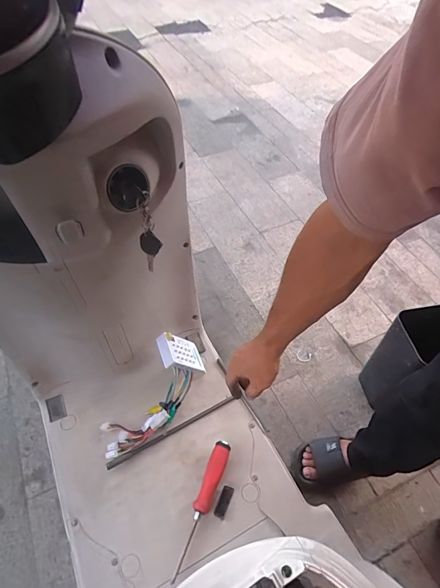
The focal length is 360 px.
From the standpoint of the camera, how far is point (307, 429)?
1.00 meters

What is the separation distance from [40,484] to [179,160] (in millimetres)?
862

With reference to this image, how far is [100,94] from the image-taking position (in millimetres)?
334

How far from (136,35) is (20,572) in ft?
8.76

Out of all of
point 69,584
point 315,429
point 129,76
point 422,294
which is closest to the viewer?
point 129,76

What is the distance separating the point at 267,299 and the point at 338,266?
870mm

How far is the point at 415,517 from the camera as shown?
0.89 meters

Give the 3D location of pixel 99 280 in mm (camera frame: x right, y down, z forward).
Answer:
(-194, -21, 583)

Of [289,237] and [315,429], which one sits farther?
[289,237]

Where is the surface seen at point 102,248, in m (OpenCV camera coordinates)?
(-0.165, -0.064, 0.508)

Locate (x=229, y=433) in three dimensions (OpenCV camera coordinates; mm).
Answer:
(18, 261, 682)

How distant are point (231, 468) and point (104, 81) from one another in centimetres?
59.8

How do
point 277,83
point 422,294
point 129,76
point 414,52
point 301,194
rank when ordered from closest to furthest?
point 414,52
point 129,76
point 422,294
point 301,194
point 277,83

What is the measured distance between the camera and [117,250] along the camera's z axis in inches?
21.54

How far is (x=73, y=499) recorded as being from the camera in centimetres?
61.2

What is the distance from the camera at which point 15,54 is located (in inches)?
9.36

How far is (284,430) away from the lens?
1001 mm

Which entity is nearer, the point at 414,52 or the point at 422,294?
the point at 414,52

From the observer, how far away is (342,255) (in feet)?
1.26

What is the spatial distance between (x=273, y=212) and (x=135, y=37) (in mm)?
1655

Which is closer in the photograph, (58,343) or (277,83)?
(58,343)

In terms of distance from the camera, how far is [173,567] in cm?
55.6

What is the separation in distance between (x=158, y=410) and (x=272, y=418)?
516 mm
